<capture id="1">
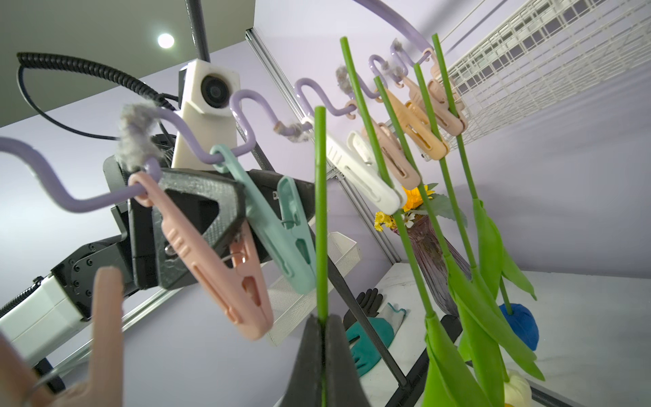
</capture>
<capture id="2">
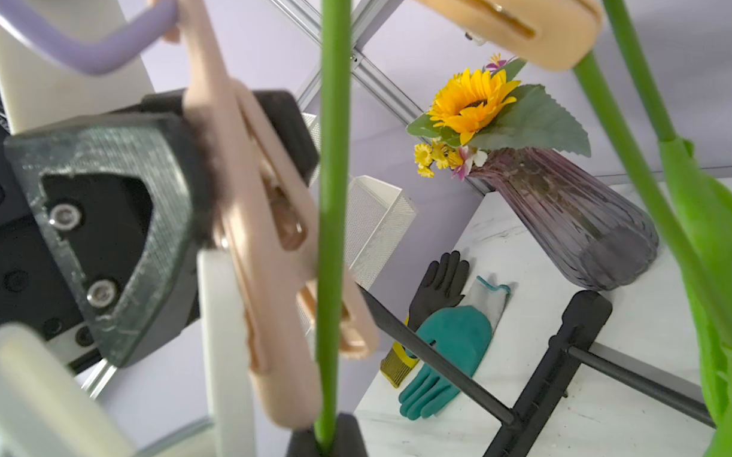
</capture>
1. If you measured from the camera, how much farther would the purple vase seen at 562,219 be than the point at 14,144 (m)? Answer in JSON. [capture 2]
{"answer_m": 0.366}
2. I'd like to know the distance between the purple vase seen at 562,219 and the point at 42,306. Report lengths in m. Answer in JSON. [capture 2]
{"answer_m": 0.458}
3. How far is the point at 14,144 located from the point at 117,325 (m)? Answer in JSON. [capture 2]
{"answer_m": 0.049}
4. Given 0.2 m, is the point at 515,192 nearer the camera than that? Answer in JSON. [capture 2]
{"answer": false}
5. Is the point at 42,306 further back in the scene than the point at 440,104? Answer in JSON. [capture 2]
{"answer": false}
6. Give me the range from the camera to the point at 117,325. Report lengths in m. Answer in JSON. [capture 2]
{"answer_m": 0.090}
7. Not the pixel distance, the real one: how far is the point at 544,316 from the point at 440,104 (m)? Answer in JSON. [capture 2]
{"answer_m": 0.294}
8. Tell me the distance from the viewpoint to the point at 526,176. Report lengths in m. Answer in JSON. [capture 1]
{"answer_m": 0.408}
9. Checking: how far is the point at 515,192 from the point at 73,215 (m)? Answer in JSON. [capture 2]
{"answer_m": 0.426}
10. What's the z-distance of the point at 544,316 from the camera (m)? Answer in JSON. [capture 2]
{"answer_m": 0.530}
